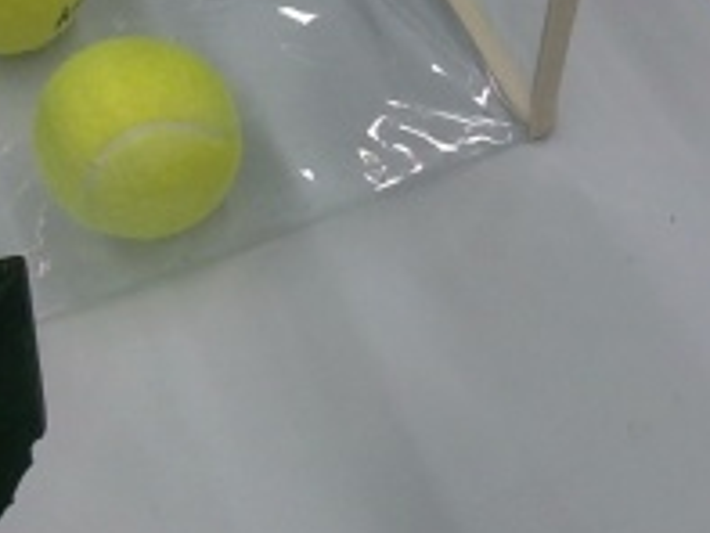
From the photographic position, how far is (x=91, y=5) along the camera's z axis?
12.66 inches

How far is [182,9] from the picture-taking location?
0.324 metres

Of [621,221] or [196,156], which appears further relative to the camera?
[621,221]

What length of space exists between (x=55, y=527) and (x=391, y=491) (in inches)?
4.10

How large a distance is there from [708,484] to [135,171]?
0.693 feet

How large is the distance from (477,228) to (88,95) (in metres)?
0.145

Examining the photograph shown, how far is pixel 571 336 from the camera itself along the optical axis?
280mm

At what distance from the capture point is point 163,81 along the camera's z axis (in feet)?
0.771

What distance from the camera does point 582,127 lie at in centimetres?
31.6

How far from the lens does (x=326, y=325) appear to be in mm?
275

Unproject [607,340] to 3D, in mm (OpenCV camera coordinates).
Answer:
(90, 26, 281)

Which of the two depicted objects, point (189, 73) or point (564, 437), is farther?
point (564, 437)

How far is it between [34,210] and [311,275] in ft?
0.340

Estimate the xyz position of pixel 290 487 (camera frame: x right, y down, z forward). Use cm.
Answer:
(-2.1, 7.0, 25.2)

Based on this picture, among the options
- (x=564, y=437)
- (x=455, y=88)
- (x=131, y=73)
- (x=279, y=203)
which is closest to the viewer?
(x=131, y=73)

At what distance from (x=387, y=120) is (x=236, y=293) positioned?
93 millimetres

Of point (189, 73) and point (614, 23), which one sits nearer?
point (189, 73)

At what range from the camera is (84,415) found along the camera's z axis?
0.840 feet

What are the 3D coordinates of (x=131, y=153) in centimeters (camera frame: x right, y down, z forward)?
(-6.5, -3.3, 22.8)

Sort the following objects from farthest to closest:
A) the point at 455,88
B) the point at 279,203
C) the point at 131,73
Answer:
the point at 455,88, the point at 279,203, the point at 131,73

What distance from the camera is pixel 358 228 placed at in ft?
0.951

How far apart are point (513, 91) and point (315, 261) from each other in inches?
4.26

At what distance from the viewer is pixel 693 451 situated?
10.53 inches
